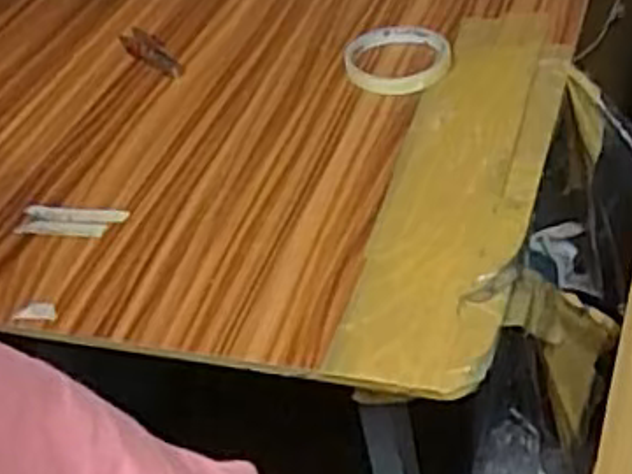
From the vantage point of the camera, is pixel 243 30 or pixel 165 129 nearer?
pixel 165 129

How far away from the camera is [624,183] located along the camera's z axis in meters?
0.766

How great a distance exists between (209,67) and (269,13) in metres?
0.092

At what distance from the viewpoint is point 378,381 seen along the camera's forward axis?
1.838 ft

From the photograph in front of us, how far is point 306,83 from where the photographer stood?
81.9 centimetres

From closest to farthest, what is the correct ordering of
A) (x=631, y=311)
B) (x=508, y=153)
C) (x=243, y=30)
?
(x=631, y=311) < (x=508, y=153) < (x=243, y=30)

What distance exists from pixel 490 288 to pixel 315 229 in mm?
137

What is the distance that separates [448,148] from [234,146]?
166 mm

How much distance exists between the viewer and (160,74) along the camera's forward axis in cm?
85.7

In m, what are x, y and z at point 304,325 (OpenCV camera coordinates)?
(-0.006, 0.052, 0.603)

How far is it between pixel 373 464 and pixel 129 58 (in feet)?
1.377

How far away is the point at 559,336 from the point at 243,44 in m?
0.414

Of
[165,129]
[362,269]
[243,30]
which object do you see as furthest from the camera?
[243,30]

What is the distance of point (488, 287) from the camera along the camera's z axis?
59.2 cm

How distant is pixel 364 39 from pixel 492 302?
312 millimetres

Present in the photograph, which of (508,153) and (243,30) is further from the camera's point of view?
(243,30)

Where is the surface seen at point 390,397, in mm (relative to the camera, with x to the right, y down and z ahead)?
(44, 93, 584)

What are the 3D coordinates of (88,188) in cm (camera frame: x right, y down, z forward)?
(-16.1, -3.5, 73.3)

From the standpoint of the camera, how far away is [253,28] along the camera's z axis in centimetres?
89.5

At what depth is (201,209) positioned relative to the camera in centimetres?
70.0

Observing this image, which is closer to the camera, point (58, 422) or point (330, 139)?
point (58, 422)

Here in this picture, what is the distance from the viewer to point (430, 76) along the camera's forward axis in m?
0.783

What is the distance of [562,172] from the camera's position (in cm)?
83.9
